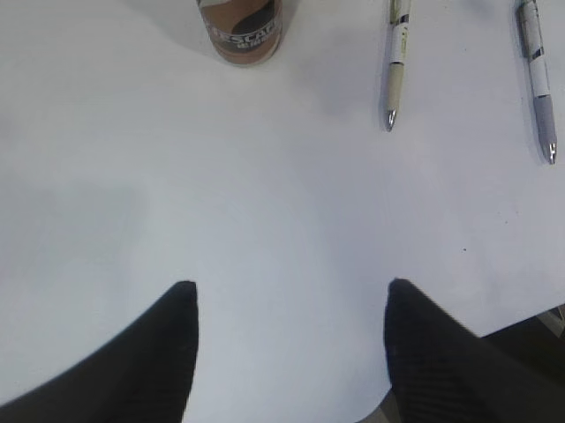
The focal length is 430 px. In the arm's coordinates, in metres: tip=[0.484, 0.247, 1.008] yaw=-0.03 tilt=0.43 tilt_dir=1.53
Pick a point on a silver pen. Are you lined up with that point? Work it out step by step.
Silver pen: at (528, 18)
Spot straight below the gripper: (286, 254)
Gap right in the image ~ 0.195 m
Gap up in the image ~ 0.193 m
Image right, in the arm's axes = (cos(yaw), sin(yaw)) = (cos(-0.03), sin(-0.03)) = (1.000, -0.030)
Image up, in the arm's axes = (-sin(yaw), cos(yaw)) = (0.030, 1.000)
Move = gap right * image right + gap up * image up = 0.195 * (1.000, -0.030) + 0.193 * (0.030, 1.000) = (0.201, 0.187) m
Goal = tip + move = (0.484, 0.247) + (0.201, 0.187) = (0.685, 0.434) m
Distance to move = sqrt(0.201**2 + 0.187**2) = 0.275 m
Lined up (within 0.02 m)? 0.275 >= 0.02, so no
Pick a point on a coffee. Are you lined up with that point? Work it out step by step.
Coffee: at (244, 26)
Spot straight below the gripper: (286, 254)
Gap right in the image ~ -0.029 m
Gap up in the image ~ 0.152 m
Image right, in the arm's axes = (cos(yaw), sin(yaw)) = (cos(-0.03), sin(-0.03)) = (1.000, -0.030)
Image up, in the arm's axes = (-sin(yaw), cos(yaw)) = (0.030, 1.000)
Move = gap right * image right + gap up * image up = -0.029 * (1.000, -0.030) + 0.152 * (0.030, 1.000) = (-0.024, 0.153) m
Goal = tip + move = (0.484, 0.247) + (-0.024, 0.153) = (0.460, 0.400) m
Distance to move = sqrt((-0.024)**2 + 0.153**2) = 0.155 m
Lined up (within 0.02 m)? 0.155 >= 0.02, so no
